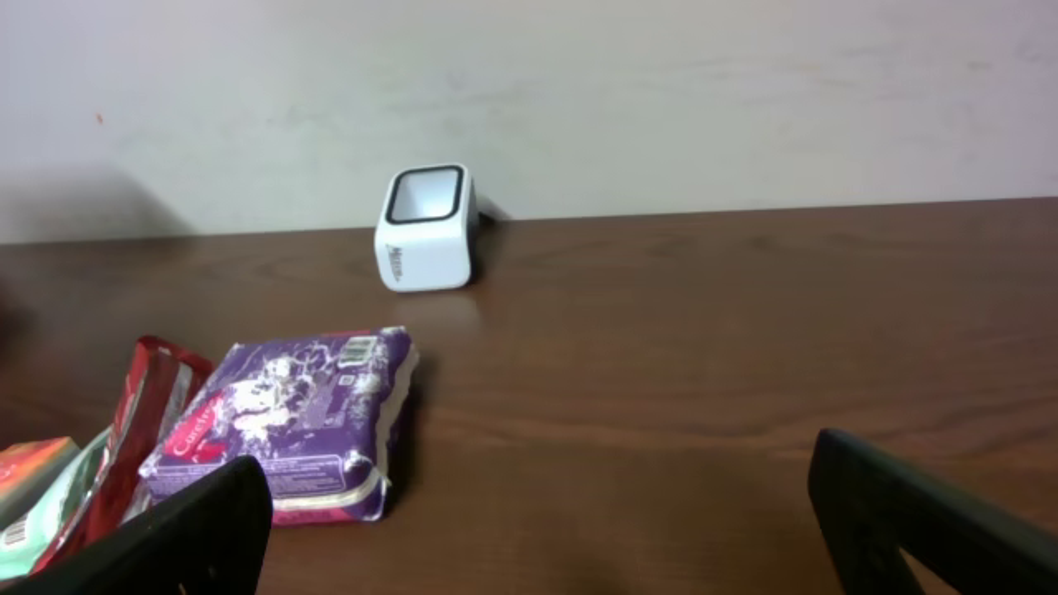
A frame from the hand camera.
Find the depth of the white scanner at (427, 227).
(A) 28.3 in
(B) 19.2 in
(B) 19.2 in
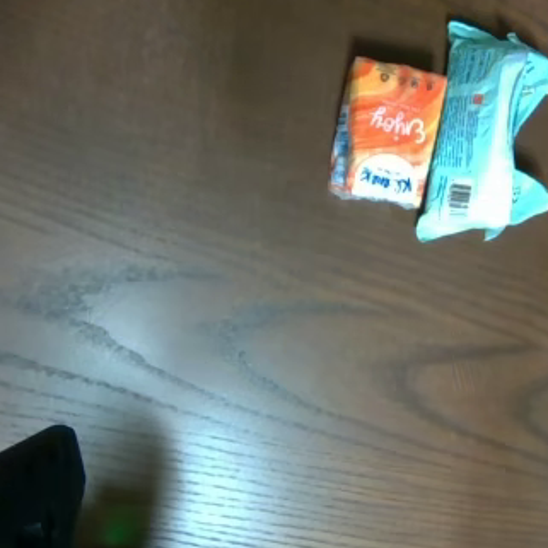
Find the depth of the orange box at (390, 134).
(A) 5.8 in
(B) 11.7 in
(B) 11.7 in
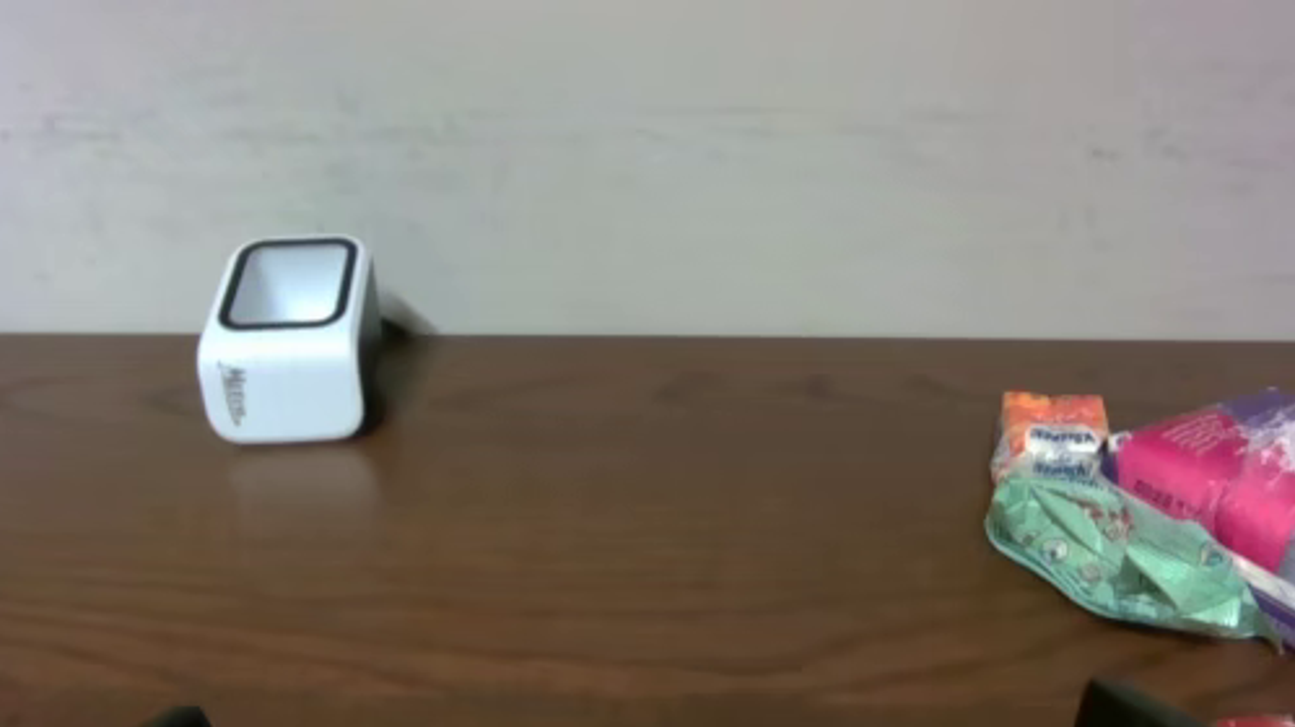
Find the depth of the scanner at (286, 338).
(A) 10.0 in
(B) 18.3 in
(B) 18.3 in
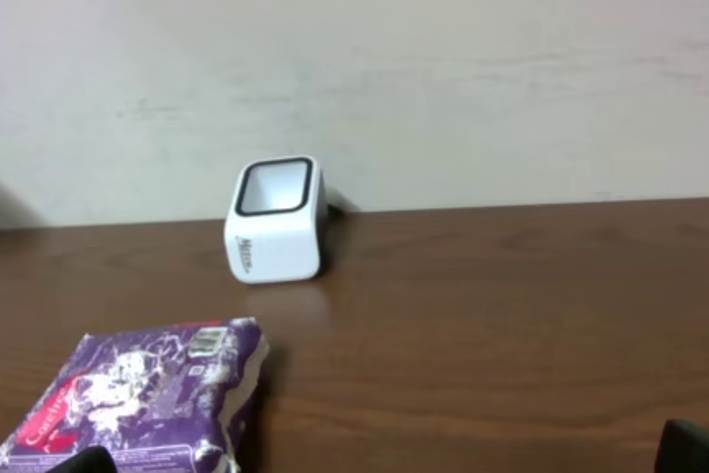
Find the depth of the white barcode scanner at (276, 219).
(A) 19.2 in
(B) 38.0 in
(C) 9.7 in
(A) 19.2 in
